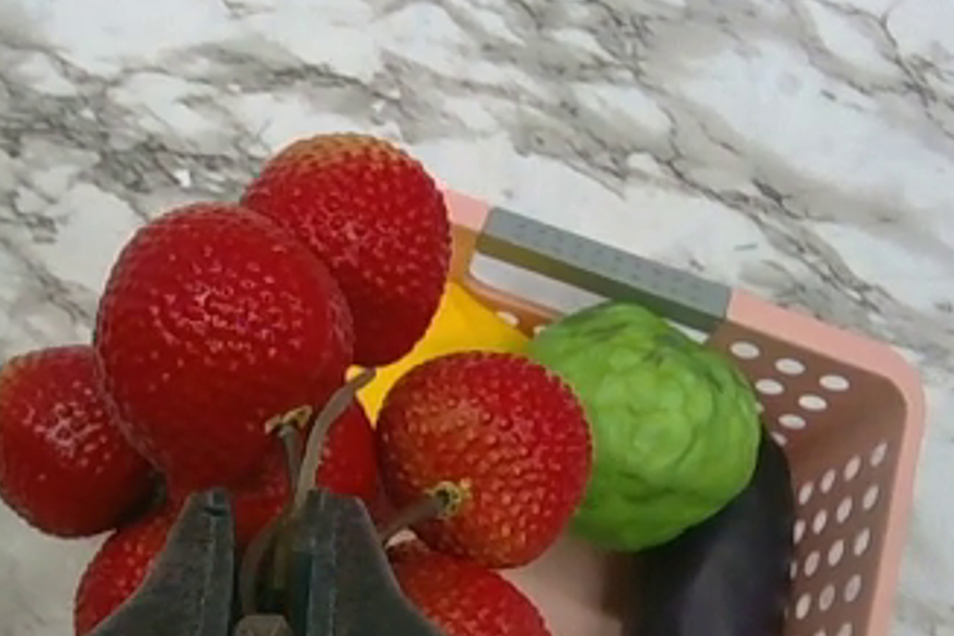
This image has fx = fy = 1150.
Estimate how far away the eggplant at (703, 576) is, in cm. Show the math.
True span ≈ 4.9 cm
Opposite edges: (632, 571), (789, 583)
Span in the image = √((789 - 632)² + (583 - 571)²) = 157 px
Depth = focal length · true span / span in the image = 1150 · 4.9 / 157 = 35.9 cm
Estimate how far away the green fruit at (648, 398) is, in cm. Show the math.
True span ≈ 6.9 cm
Opposite edges: (626, 304), (679, 531)
Span in the image = √((679 - 626)² + (531 - 304)²) = 233 px
Depth = focal length · true span / span in the image = 1150 · 6.9 / 233 = 34.1 cm
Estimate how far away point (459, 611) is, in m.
0.17
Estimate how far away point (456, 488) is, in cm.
17.6
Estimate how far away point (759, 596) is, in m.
0.36
